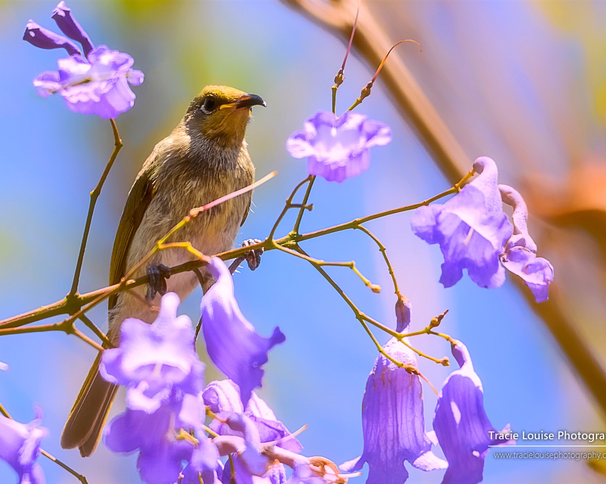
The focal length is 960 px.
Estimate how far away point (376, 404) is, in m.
0.345
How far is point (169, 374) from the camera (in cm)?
27.8
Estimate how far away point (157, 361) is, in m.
0.278
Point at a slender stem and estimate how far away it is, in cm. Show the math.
Pixel: (91, 207)
Edges: (68, 298), (114, 121)
Size in pixels = √((114 - 68)² + (298 - 121)²) = 183 px
Physical size ≈ 6.5 cm
Depth = focal length × physical size / size in pixels = 960 × 6.5 / 183 = 34.1 cm
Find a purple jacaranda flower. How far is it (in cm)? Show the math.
Pixel: (233, 333)
Edges: (209, 262), (248, 401)
Size in pixels = √((248 - 209)² + (401 - 262)²) = 144 px
Physical size ≈ 4.5 cm
Depth = focal length × physical size / size in pixels = 960 × 4.5 / 144 = 30.0 cm
